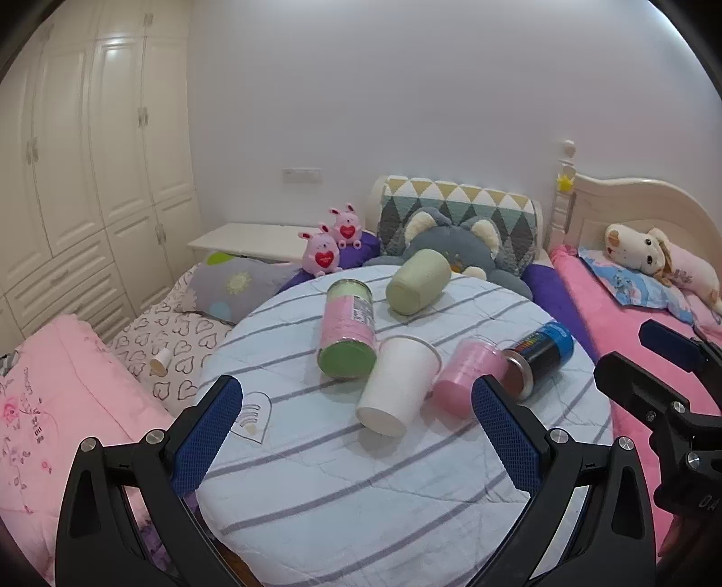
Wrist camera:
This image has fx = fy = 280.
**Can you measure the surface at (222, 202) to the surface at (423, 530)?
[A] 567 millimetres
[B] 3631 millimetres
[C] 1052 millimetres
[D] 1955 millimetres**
D

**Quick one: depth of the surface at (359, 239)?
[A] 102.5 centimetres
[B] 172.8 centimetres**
A

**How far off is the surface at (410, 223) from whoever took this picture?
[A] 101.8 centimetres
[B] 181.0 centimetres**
A

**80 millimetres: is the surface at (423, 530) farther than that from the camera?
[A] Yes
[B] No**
A

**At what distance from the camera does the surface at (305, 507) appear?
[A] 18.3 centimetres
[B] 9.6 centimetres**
A

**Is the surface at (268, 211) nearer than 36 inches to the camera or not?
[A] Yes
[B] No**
B

